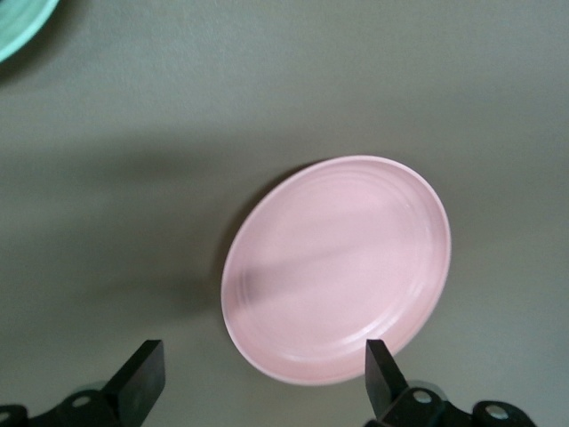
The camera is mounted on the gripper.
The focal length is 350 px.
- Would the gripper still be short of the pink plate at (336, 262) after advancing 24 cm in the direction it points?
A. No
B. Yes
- A
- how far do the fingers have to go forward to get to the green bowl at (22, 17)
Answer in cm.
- 1.9 cm.
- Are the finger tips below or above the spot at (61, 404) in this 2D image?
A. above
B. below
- A
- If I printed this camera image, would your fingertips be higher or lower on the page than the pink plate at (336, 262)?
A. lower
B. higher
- A
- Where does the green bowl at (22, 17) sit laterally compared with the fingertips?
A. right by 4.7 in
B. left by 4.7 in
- B
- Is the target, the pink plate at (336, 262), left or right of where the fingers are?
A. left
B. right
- B
